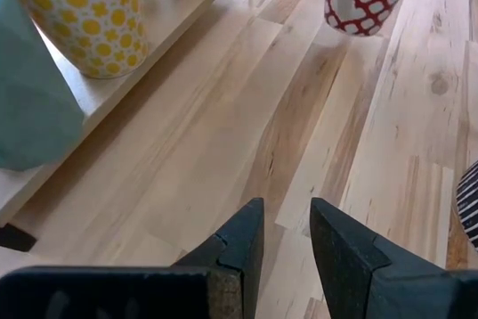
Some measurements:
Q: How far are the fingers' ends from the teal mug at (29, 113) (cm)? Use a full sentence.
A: The teal mug at (29, 113) lies roughly 17.0 centimetres from the fingertips.
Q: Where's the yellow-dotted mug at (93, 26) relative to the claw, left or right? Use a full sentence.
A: Relative to the gripper, the yellow-dotted mug at (93, 26) is on the left.
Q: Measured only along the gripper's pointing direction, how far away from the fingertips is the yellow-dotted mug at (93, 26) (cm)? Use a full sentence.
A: In the gripper's forward direction, the gap from the tips to the yellow-dotted mug at (93, 26) measures 12.2 centimetres.
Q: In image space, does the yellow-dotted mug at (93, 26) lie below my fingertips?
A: No.
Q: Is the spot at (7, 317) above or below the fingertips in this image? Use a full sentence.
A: In the image, the spot at (7, 317) is below the fingertips.
